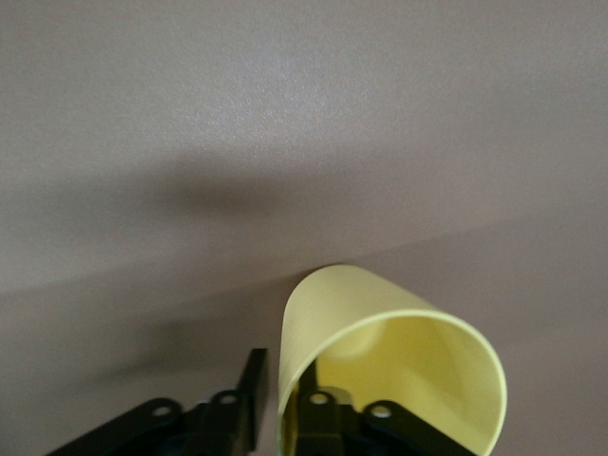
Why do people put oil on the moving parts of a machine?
Oil reduces friction, so the parts move smoothly and wear out more slowly.
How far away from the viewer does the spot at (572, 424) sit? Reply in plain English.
9.6 inches, roughly.
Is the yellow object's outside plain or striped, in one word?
Plain
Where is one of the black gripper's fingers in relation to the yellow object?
Inside its open end
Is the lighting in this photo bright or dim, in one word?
Dim
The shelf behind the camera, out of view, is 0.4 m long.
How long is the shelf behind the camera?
0.4 m
